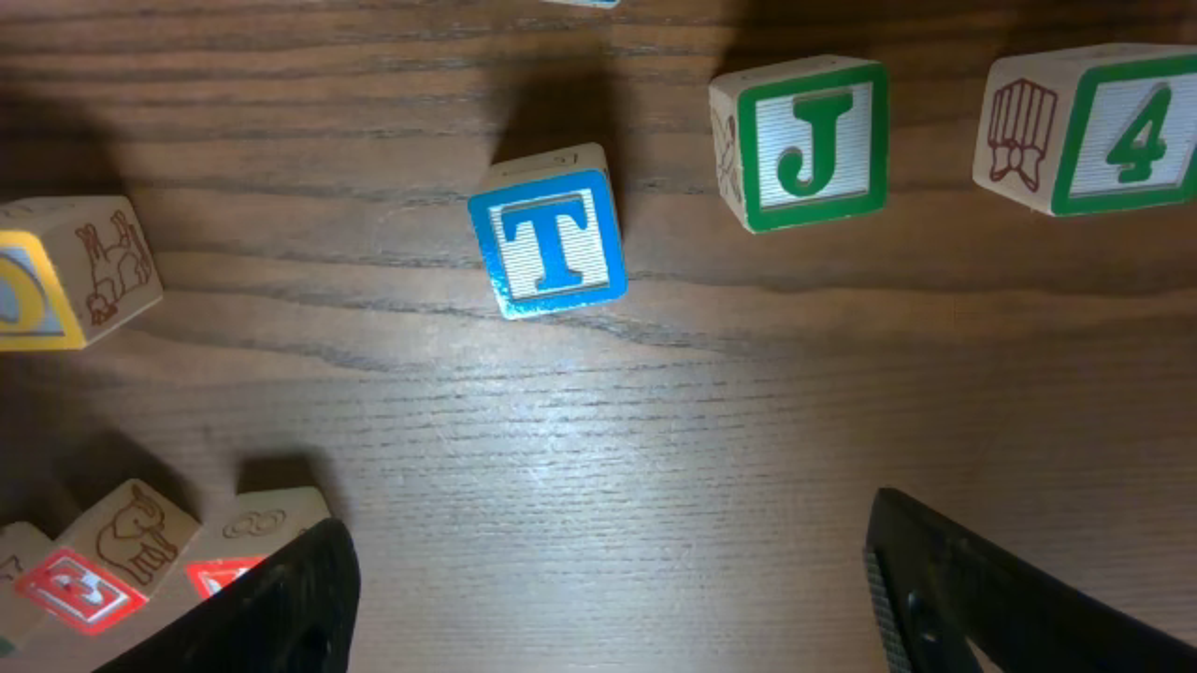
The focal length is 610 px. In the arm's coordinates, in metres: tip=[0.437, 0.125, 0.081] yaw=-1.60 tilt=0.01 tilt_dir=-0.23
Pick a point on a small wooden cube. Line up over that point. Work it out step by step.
Small wooden cube: pixel (81, 283)
Spot straight below the gripper: (594, 329)
Gap right in the image ≈ -0.121 m
Gap up in the image ≈ 0.024 m
Image right, in the arm's axes = (cos(yaw), sin(yaw)) = (cos(-1.60), sin(-1.60)) = (-0.029, -1.000)
Image up, in the arm's axes = (-sin(yaw), cos(yaw)) = (1.000, -0.029)
Move = gap right · image right + gap up · image up = -0.121 · (-0.029, -1.000) + 0.024 · (1.000, -0.029) = (0.028, 0.120) m
Goal = tip + move = (0.437, 0.125) + (0.028, 0.120) = (0.465, 0.245) m
Length of the move = √(0.028² + 0.120²) = 0.123 m
Lined up before the move (within 0.02 m)? 0.123 ≥ 0.02, so no
